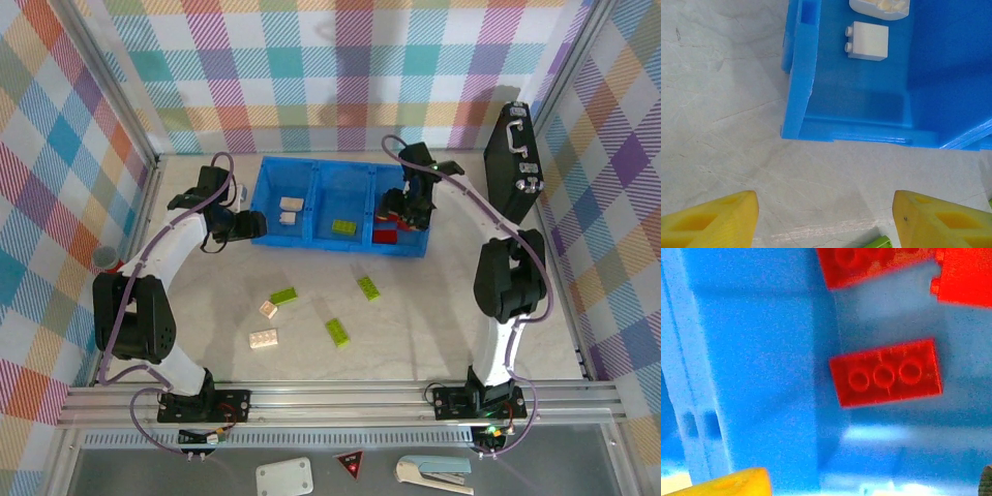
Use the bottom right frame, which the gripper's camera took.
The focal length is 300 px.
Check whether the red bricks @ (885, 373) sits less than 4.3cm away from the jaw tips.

No

